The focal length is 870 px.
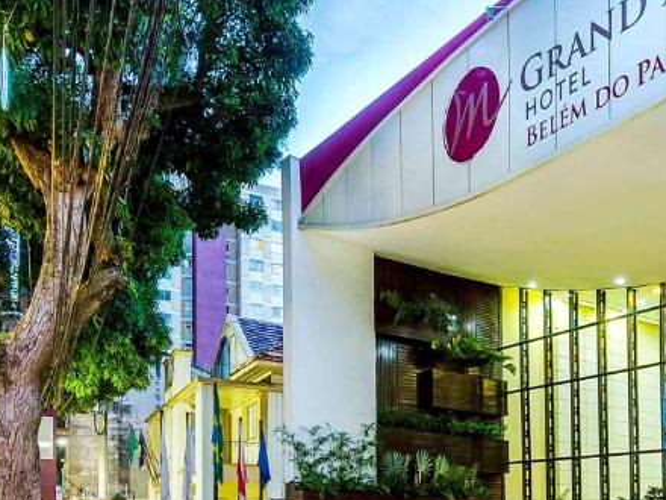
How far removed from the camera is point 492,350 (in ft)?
65.3

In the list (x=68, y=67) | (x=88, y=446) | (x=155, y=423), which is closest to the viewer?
(x=68, y=67)

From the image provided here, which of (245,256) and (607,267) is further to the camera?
(245,256)

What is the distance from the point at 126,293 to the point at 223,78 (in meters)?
4.26

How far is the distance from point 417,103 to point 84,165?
6.90 m

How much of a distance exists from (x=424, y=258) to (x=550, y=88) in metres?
6.57

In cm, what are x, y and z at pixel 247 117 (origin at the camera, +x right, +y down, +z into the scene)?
(-140, -223, 1584)

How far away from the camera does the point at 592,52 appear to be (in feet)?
41.8

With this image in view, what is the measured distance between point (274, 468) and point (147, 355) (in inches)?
151

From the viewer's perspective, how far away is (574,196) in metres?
14.3

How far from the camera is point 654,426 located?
1770 cm

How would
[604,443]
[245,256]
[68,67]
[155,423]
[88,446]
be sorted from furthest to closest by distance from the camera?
[245,256], [88,446], [155,423], [604,443], [68,67]

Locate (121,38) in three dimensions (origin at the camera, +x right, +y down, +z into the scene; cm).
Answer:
(-282, -283, 1299)

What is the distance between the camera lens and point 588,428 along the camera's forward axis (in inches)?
756

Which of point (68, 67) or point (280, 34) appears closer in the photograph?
point (68, 67)

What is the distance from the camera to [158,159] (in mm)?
15876

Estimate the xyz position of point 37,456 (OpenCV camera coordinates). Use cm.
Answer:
(-395, 283, 1216)

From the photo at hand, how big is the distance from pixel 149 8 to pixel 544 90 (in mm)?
5898

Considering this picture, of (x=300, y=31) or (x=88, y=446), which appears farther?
(x=88, y=446)

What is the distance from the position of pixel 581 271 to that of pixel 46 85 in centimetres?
1104

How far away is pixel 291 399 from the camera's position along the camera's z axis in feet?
59.5

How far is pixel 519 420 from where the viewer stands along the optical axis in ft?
68.5

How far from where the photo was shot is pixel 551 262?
18104mm
